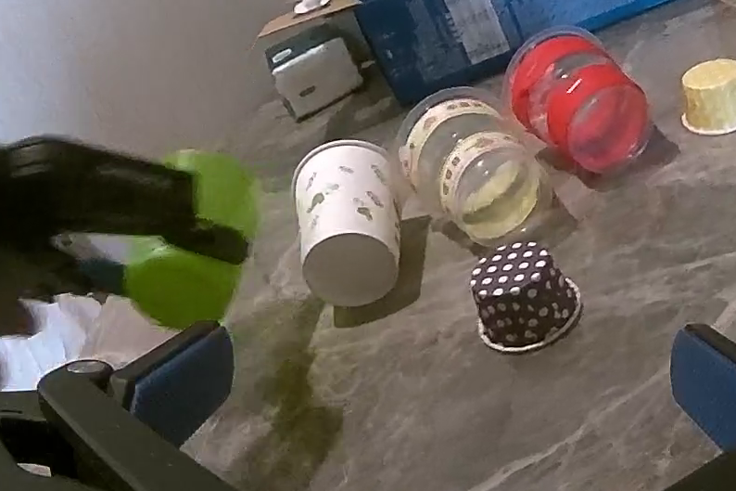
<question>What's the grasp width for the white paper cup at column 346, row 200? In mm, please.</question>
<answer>53 millimeters</answer>
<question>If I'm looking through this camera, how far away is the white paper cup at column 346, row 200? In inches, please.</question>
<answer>14.2 inches</answer>
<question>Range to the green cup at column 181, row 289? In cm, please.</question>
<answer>31.2 centimeters</answer>
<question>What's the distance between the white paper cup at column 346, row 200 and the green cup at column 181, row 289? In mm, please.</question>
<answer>98 millimeters</answer>
